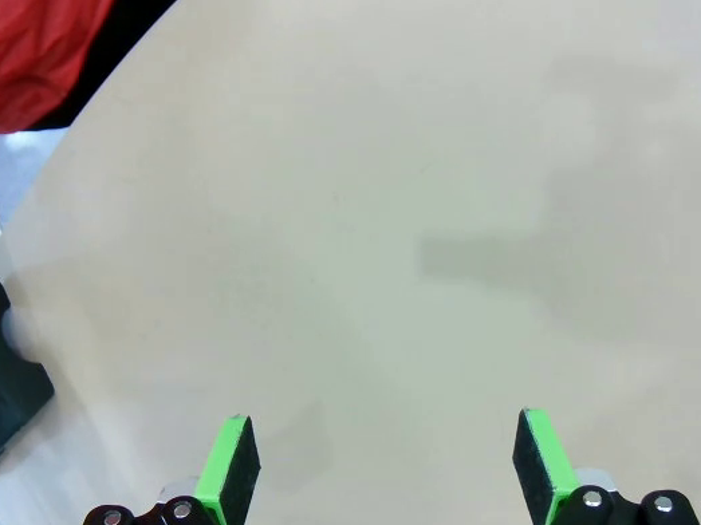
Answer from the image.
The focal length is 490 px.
Distance between the spot at pixel (x=158, y=170) and the bare beige tabletop at (x=487, y=196) please
Answer in cm.
25.8
Need the closer of the spot at pixel (x=424, y=233) and the spot at pixel (x=158, y=170) to the camera.
spot at pixel (x=424, y=233)
distance camera the spot at pixel (x=244, y=363)
Answer in cm.
37.2
Quick one: depth of the bare beige tabletop at (x=487, y=196)? Answer in cm.
29.2
How far from the camera would you say the spot at pixel (x=140, y=397) is? Answer in cm.
42.1
What's the camera depth reading for the spot at pixel (x=455, y=59)? Answer in cm.
28.6
hey which is further back, the spot at pixel (x=35, y=145) or the spot at pixel (x=373, y=406)
spot at pixel (x=35, y=145)
